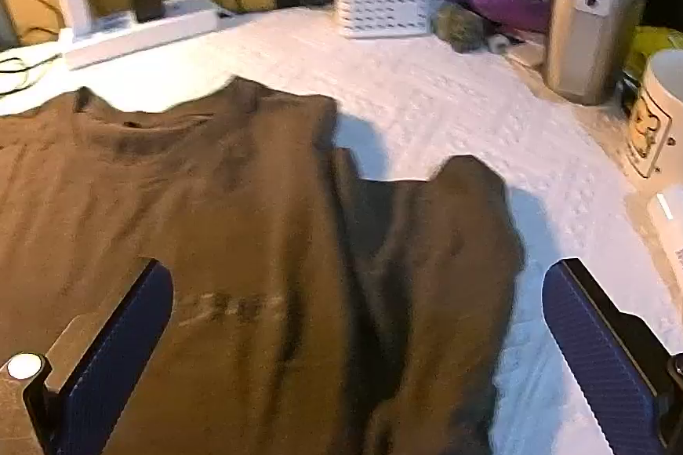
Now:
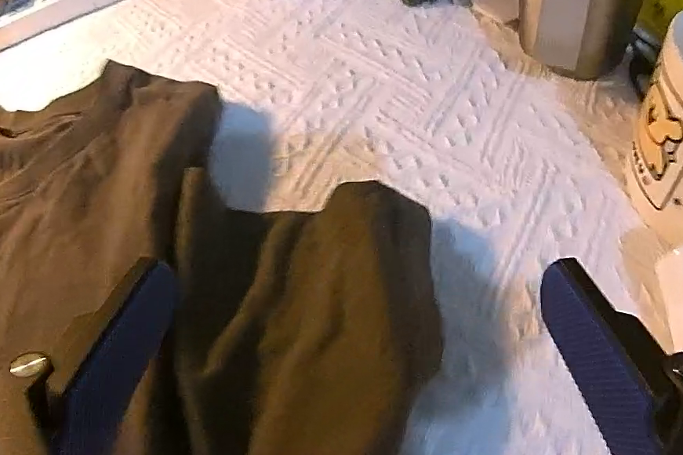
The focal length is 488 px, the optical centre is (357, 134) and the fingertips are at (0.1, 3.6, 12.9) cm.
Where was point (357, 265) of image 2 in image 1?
[467, 205]
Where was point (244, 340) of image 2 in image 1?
[395, 256]
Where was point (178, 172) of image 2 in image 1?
[330, 150]
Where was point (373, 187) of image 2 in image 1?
[471, 159]
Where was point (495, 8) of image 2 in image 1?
[523, 55]
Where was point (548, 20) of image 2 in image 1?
[568, 61]
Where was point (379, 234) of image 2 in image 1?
[479, 186]
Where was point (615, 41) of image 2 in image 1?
[611, 79]
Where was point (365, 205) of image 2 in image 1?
[467, 168]
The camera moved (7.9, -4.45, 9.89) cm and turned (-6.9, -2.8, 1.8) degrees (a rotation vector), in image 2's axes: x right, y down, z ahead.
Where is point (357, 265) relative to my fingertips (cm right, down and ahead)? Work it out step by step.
In image 1: (467, 205)
Lens distortion: small
With the camera's turn undone = (467, 205) rotated by (6.9, 2.8, -1.8) degrees = (492, 142)
Disparity in x = 492 - 357 = 135 px
Pixels from centre = 492 - 357 = 135 px
Depth = (focal length * move right - pixels from centre * move ahead) / disparity = (488 * 7.9 - 135 * 9.89) / 135 = (3855.2 - 1335.15) / 135 = 2520.05 / 135 = 18.7 cm
Right of the camera = (x - centre x) * depth / focal length = (357 - 357) * 18.7 / 488 = 0.0 cm
Down from the camera = (y - centre y) * depth / focal length = (265 - 134) * 18.7 / 488 = 5.0 cm
Offset = (right, down, depth) - fingertips = (0.0, 5.0, 18.7) - (0.1, 3.6, 12.9) = (-0.1, 1.4, 5.8) cm
Between the fingers? no
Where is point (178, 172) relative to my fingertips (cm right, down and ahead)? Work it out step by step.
In image 1: (330, 150)
Lens distortion: small
With the camera's turn undone = (330, 150) rotated by (6.9, 2.8, -1.8) degrees = (353, 92)
Disparity in x = 353 - 178 = 175 px
Pixels from centre = 353 - 357 = -4 px
Depth = (focal length * move right - pixels from centre * move ahead) / disparity = (488 * 7.9 - (-4) * 9.89) / 175 = (3855.2 - (-39.56)) / 175 = 3894.76 / 175 = 22.3 cm
Right of the camera: about -8.6 cm
Down from the camera: about 1.8 cm
Offset = (right, down, depth) - fingertips = (-8.6, 1.8, 22.3) - (0.1, 3.6, 12.9) = (-8.7, -1.8, 9.4) cm
Between the fingers? no
